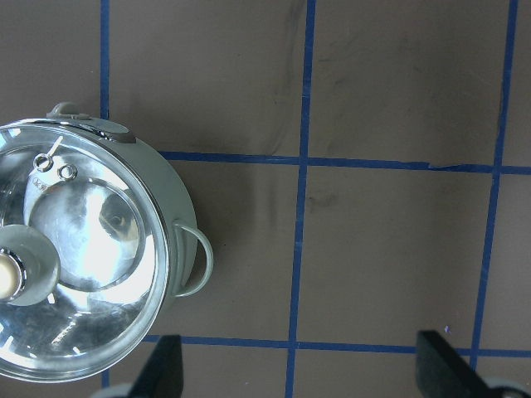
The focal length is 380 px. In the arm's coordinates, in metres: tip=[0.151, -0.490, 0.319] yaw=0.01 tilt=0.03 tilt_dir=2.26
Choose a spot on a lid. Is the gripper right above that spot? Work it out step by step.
Lid: at (91, 240)
Going straight down, the gripper lands at: (282, 227)
Offset right in the picture: about -0.211 m
Offset up in the picture: about -0.003 m
Picture right, in the arm's axes = (cos(yaw), sin(yaw)) = (cos(0.01), sin(0.01)) = (1.000, 0.010)
Picture up, in the arm's axes = (-sin(yaw), cos(yaw)) = (-0.010, 1.000)
Move = offset right * picture right + offset up * picture up = -0.211 * (1.000, 0.010) + (-0.003) * (-0.010, 1.000) = (-0.211, -0.005) m
Goal = tip + move = (0.151, -0.490) + (-0.211, -0.005) = (-0.060, -0.495) m
Distance to move = sqrt((-0.211)^2 + (-0.005)^2) = 0.211 m
Lined up (within 0.02 m)? 0.211 >= 0.02, so no
